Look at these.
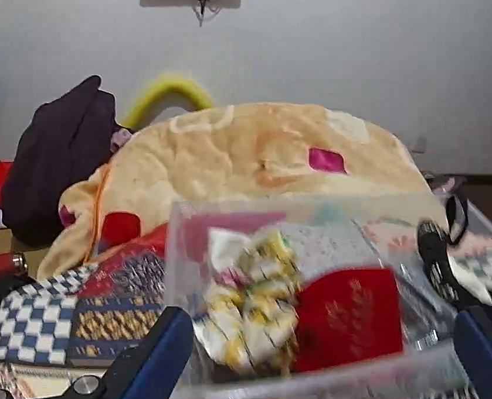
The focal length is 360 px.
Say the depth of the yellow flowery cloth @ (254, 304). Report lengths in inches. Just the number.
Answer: 7.0
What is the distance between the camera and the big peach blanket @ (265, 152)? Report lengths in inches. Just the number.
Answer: 29.7
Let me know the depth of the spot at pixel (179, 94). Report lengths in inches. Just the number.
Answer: 57.8
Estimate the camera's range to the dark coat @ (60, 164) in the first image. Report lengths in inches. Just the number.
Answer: 27.6
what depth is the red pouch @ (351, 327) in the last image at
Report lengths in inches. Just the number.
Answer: 7.3
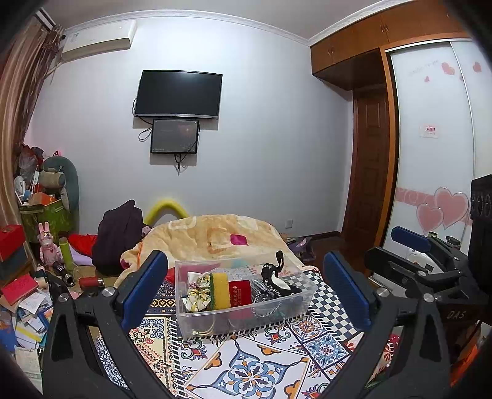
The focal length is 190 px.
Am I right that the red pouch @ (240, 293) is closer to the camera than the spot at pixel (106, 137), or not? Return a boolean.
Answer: true
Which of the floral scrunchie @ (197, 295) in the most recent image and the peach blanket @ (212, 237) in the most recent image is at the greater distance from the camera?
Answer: peach blanket
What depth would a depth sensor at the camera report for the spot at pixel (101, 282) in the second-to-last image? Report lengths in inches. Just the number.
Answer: 14.5
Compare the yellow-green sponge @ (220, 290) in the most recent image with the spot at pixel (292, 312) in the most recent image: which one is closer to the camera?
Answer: yellow-green sponge @ (220, 290) in the most recent image
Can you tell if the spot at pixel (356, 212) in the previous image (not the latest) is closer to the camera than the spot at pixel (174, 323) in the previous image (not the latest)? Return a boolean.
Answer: false
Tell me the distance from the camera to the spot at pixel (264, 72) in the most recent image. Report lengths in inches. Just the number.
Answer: 63.0
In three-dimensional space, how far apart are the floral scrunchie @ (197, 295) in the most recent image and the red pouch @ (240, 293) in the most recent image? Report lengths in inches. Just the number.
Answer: 3.0
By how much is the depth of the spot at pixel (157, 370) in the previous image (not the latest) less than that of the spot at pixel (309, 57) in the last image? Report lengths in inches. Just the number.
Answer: 64.8
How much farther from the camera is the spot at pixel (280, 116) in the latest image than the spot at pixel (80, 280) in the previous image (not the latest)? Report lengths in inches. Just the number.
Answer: 53.6
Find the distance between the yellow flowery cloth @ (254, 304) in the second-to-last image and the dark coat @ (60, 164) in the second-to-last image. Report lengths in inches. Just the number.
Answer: 26.6
